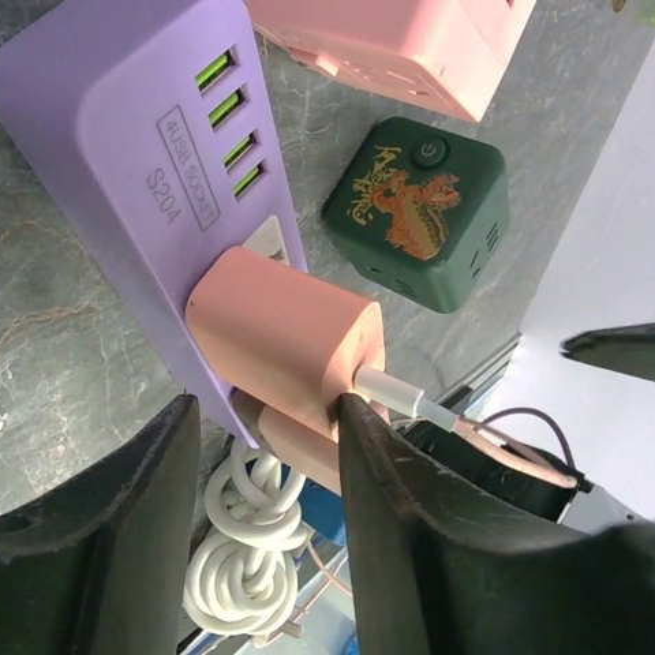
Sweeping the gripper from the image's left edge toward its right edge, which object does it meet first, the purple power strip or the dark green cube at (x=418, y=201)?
The purple power strip
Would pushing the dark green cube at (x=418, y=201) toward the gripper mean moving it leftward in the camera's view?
Yes
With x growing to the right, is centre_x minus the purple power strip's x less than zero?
No
